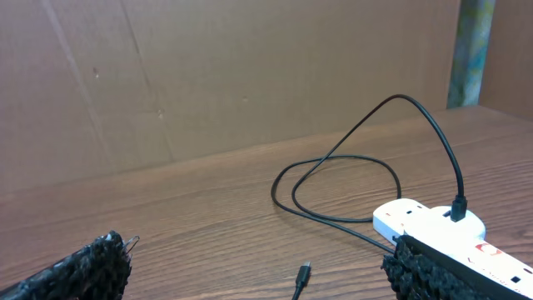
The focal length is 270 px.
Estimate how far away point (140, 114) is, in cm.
59.6
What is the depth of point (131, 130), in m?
0.608
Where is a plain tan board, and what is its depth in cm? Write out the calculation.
Pixel: (271, 71)
Edges: (151, 80), (448, 80)
Apparent size = 448 - 151 = 297 px
Physical size ≈ 66.8 cm
Distance from the camera = focal length * physical size / apparent size = 270 * 66.8 / 297 = 60.7 cm
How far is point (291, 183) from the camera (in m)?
0.468
